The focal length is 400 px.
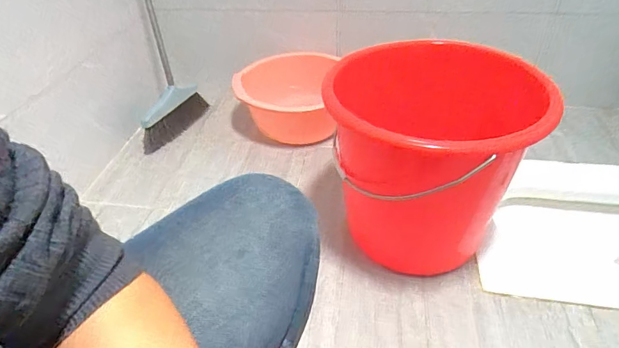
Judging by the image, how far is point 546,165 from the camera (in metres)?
1.01

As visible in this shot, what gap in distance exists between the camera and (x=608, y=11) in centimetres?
111.2

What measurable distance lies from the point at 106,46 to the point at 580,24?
1326 mm

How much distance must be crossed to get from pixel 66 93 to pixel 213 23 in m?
0.44

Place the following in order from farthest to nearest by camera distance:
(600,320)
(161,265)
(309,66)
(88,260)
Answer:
(309,66)
(600,320)
(161,265)
(88,260)

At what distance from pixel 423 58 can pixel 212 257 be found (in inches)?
26.32

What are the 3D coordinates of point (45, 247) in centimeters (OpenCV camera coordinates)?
(-14.6, 4.0, 22.1)

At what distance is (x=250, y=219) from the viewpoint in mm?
341

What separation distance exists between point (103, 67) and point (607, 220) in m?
1.32

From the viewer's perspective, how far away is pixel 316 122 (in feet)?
3.42

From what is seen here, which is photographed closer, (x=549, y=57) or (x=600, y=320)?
(x=600, y=320)

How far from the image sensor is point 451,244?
2.602 feet

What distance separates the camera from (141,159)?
44.42 inches

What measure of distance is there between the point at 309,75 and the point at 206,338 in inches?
38.72

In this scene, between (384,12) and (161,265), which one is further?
(384,12)

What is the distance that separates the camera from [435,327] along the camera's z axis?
2.346ft

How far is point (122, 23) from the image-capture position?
108.1 centimetres

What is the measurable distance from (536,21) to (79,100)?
1.29 m

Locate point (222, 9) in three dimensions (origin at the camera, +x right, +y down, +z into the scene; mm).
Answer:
(-249, -473, 1148)

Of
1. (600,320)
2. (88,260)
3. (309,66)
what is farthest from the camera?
(309,66)

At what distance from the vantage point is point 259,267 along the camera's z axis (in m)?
0.33

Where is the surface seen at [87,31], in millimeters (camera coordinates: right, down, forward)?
(-568, -364, 1021)
